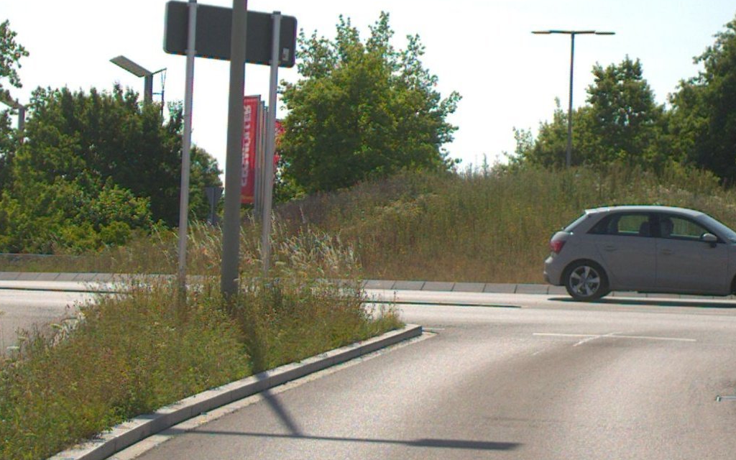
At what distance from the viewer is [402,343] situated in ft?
72.0

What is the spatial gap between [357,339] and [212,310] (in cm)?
189

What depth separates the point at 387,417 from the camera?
15489mm

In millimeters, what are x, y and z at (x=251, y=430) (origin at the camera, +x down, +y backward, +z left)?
(1175, -14584, 687)

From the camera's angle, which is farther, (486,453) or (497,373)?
(497,373)

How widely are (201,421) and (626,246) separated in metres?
21.5

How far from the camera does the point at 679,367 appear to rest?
67.4 feet

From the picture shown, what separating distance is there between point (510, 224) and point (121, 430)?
116ft

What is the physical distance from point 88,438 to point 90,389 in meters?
0.62

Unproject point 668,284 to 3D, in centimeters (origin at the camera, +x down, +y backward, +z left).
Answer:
(78, -3580, -435)

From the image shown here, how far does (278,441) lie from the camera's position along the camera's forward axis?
14028 mm

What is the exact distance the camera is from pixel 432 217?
4966cm

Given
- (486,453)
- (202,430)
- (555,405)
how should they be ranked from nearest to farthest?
(486,453), (202,430), (555,405)

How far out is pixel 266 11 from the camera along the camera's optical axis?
73.5 feet

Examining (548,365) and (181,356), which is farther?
(548,365)

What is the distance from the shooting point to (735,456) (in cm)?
1383

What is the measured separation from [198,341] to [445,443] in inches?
157

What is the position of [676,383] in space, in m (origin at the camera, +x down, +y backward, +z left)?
(1.14, -18.45, -2.31)

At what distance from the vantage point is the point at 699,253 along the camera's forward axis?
35.6 metres

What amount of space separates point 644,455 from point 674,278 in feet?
73.2

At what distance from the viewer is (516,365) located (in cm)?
2040

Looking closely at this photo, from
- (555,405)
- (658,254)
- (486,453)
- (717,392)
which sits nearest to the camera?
(486,453)

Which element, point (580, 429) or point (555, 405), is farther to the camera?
point (555, 405)
